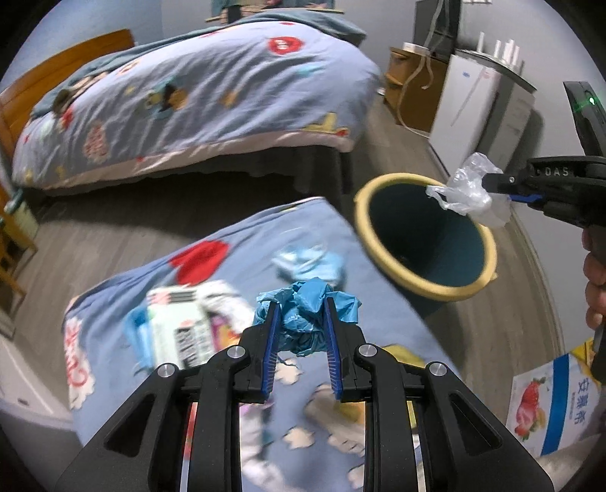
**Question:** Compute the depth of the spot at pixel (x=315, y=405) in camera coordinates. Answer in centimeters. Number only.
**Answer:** 21

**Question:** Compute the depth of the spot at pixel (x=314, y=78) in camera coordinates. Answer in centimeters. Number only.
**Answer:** 32

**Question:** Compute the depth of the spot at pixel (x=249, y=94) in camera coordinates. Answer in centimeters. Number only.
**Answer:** 38

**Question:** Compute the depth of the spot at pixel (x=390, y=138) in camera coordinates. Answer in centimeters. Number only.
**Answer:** 106

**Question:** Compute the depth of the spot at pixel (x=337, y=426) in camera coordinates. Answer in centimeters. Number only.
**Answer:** 19

